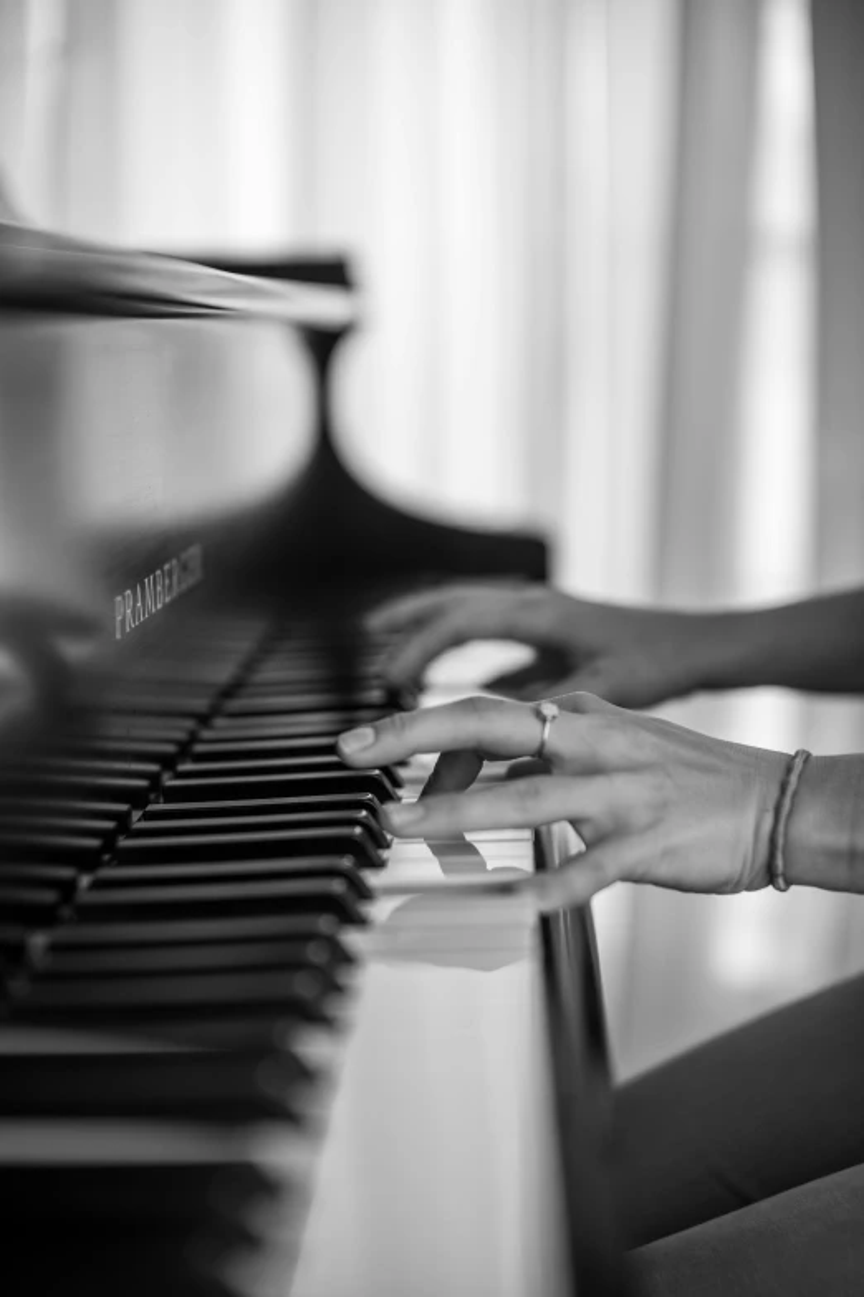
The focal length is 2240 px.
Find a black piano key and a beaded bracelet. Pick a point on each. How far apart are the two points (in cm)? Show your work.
Black piano key: pixel (174, 995), depth ≈ 67.3 cm
Beaded bracelet: pixel (785, 819), depth ≈ 83.0 cm
Offset across the image ≈ 21.2 cm
Depth offset = 83.0 - 67.3 = 15.7 cm
Straight-line distance = √(offset across the image² + depth offset²) = √(21.2² + 15.7²) = 26.4 cm
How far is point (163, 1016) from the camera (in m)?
0.66
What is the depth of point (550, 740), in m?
0.80
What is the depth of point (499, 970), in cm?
72.9
